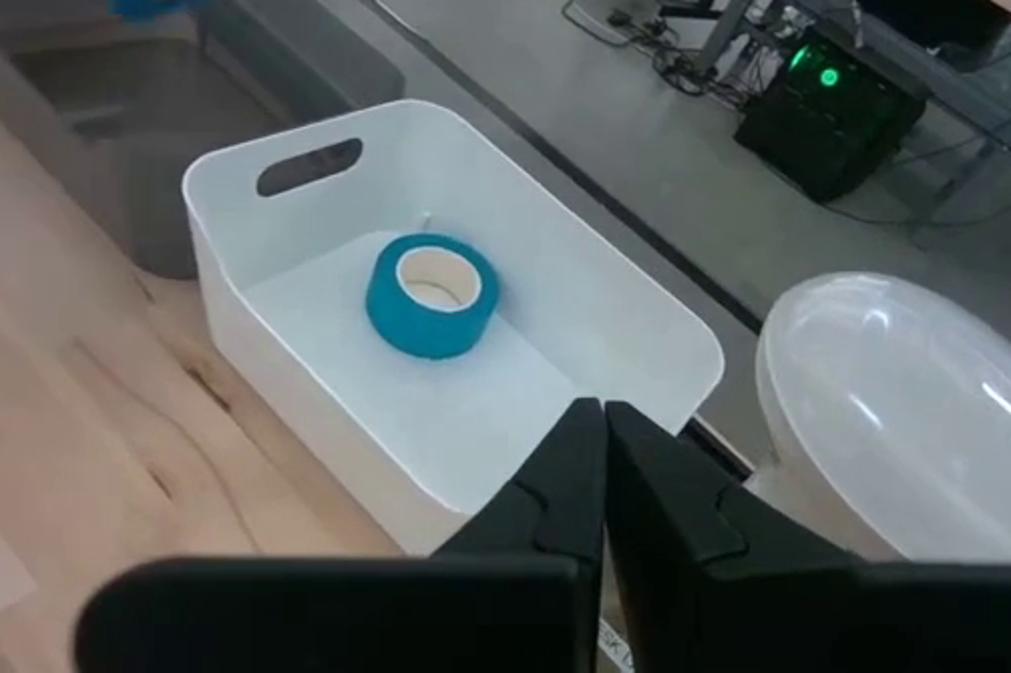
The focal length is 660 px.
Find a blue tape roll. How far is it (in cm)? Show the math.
Pixel: (435, 332)
Edges: (372, 276), (490, 316)
Apparent size = sqrt((490 - 372)^2 + (316 - 276)^2) = 125 px
Real size ≈ 5.9 cm
Distance from the camera = focal length * real size / apparent size = 660 * 5.9 / 125 = 31.2 cm
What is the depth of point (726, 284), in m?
1.971
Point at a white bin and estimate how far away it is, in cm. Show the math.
Pixel: (423, 428)
Edges: (293, 431), (547, 193)
Apparent size = sqrt((547 - 293)^2 + (431 - 193)^2) = 348 px
Real size ≈ 15.2 cm
Distance from the camera = focal length * real size / apparent size = 660 * 15.2 / 348 = 28.8 cm
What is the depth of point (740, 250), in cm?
212.1
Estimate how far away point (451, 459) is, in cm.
29.1
